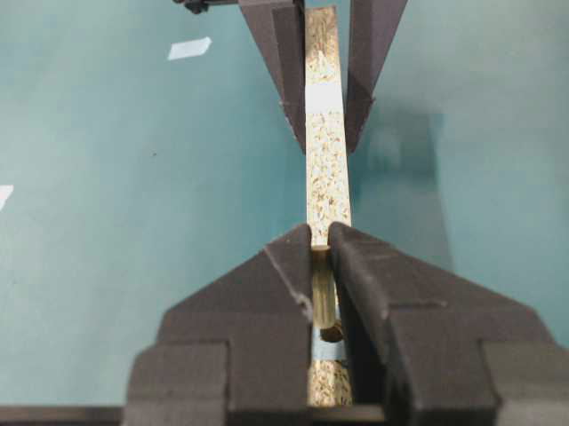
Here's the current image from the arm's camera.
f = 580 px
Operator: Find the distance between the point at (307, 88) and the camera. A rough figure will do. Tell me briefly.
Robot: It's about 25 cm away.
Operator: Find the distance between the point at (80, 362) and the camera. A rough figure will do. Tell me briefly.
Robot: It's about 24 cm away.
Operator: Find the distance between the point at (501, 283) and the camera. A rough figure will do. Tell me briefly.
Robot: It's about 23 cm away.
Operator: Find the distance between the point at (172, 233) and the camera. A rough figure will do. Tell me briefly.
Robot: It's about 28 cm away.
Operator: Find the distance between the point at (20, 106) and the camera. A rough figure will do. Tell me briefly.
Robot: It's about 39 cm away.
